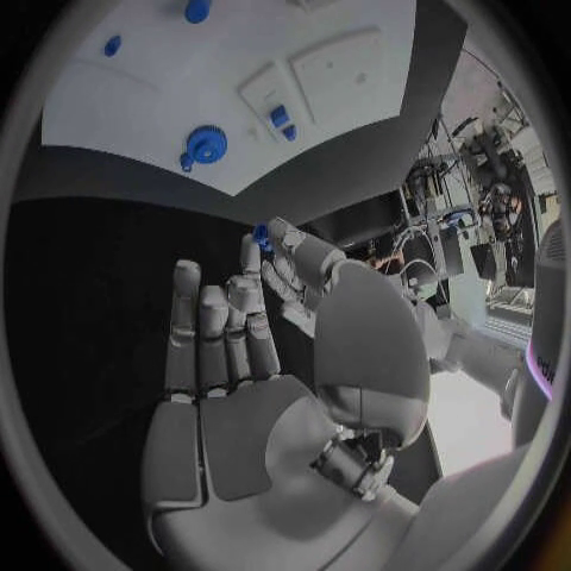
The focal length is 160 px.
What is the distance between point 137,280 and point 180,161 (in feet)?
1.397

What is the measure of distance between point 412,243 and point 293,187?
1238 millimetres

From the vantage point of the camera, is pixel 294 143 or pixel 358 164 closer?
pixel 294 143

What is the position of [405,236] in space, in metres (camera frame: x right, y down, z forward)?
(1.010, -0.323, 1.055)

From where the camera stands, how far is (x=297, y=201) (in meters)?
0.512

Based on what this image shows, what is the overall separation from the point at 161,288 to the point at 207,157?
1.504 feet

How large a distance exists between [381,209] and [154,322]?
1693mm

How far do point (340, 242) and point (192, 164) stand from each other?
1.426m

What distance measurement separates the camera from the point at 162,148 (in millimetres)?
162

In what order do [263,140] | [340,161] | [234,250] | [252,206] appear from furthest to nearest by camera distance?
[234,250]
[252,206]
[340,161]
[263,140]

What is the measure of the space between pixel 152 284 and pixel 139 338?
15.7 centimetres

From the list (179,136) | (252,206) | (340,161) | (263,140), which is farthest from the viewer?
(252,206)

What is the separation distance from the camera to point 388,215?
1.227 m

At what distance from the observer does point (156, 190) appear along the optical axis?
239 millimetres

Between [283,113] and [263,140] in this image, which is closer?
[283,113]

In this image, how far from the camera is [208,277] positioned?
727 mm

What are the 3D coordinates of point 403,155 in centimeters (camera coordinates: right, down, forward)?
(34.1, -29.0, 31.0)

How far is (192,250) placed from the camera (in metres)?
0.606

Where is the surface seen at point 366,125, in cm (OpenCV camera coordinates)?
(16.2, -24.3, 21.9)

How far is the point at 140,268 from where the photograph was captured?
1.351ft

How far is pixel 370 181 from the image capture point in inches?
17.84

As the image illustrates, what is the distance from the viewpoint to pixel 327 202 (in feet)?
1.916

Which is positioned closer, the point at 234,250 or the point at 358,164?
the point at 358,164
